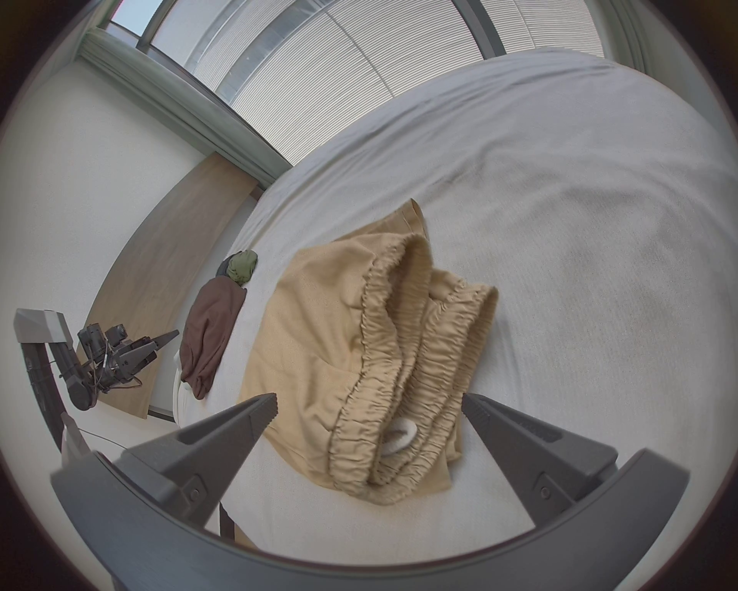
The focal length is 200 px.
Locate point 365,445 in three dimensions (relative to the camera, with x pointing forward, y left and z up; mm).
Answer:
(81, 2, -71)

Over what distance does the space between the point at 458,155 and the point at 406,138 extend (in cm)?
18.1

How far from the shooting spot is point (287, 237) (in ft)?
1.402

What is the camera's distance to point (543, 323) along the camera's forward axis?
9.8 centimetres

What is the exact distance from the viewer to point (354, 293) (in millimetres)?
149

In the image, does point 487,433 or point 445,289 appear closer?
point 487,433

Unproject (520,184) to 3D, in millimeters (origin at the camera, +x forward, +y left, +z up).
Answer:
(144, -142, 104)

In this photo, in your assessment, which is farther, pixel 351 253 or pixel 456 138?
pixel 456 138

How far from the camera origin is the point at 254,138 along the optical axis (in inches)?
36.14

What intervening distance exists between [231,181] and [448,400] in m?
1.535

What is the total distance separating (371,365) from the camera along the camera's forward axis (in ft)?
0.373

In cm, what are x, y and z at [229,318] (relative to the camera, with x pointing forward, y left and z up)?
(41.6, 33.3, -5.3)

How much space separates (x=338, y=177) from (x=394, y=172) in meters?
0.188

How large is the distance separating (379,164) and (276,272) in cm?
28.7

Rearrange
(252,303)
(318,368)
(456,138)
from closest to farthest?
1. (318,368)
2. (456,138)
3. (252,303)

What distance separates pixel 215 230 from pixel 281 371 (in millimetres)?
1181

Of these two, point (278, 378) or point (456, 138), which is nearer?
point (278, 378)

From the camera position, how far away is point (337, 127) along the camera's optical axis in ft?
3.188

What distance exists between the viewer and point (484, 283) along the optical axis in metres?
0.135

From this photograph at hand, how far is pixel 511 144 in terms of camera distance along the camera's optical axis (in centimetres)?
17.0

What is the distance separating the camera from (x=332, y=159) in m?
0.520

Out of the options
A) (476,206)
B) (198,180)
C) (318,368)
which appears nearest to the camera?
(318,368)

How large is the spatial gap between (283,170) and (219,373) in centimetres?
128.8
